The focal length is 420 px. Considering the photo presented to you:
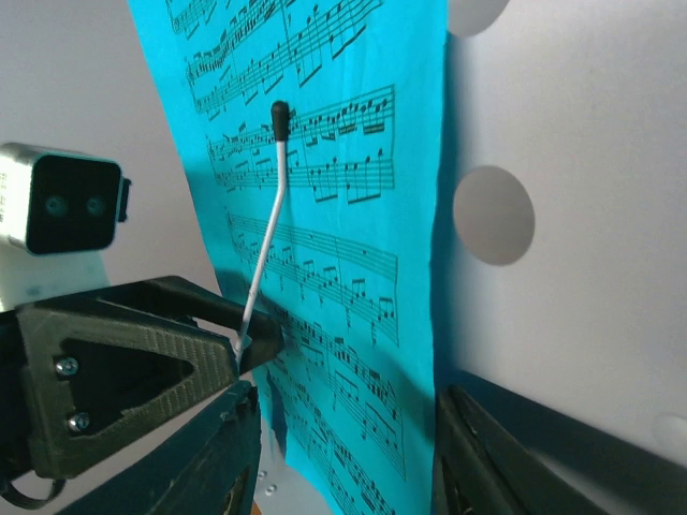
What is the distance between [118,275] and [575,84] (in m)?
0.717

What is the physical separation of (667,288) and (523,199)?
1.03 inches

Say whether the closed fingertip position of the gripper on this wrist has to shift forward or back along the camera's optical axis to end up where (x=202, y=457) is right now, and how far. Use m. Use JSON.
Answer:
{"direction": "back", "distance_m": 0.033}

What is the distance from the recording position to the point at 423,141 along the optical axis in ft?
0.292

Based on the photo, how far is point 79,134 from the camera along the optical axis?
59.6cm

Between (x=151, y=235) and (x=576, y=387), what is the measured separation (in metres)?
0.717

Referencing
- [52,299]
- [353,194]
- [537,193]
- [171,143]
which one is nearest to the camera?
[537,193]

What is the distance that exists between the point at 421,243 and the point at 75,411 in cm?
14.5

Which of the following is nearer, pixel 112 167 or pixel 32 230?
pixel 32 230

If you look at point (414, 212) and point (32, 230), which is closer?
point (414, 212)

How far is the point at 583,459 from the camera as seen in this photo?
0.081 meters

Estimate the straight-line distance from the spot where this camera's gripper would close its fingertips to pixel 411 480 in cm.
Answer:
3.9

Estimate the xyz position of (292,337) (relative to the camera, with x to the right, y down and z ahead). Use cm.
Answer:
(-2.3, 3.6, 18.7)

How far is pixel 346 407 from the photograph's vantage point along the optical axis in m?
0.152

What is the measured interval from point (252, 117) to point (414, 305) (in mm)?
109

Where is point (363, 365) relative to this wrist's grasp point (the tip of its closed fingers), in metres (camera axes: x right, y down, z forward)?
(0.005, 0.002, 0.037)

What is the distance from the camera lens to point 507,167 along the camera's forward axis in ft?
0.254

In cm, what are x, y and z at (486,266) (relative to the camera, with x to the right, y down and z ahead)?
(3.0, 0.2, 8.7)

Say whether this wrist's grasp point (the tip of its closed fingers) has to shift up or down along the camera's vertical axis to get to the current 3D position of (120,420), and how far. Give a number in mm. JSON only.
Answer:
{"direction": "down", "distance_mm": 29}

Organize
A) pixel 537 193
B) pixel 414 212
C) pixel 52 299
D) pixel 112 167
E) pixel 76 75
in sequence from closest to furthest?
pixel 537 193 → pixel 414 212 → pixel 52 299 → pixel 112 167 → pixel 76 75

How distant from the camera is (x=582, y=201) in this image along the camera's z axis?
68 mm

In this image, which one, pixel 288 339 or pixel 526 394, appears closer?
pixel 526 394

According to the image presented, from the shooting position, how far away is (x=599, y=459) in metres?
0.077

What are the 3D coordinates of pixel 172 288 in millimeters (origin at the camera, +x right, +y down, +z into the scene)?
(-82, 16, 200)

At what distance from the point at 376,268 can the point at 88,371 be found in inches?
4.84

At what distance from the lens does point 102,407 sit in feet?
0.533

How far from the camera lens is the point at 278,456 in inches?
9.38
